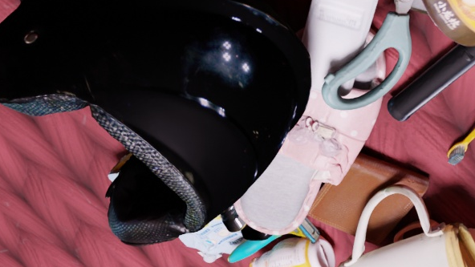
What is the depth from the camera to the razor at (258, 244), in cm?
88.5
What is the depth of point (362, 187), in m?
0.799
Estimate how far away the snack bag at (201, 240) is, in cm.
89.9
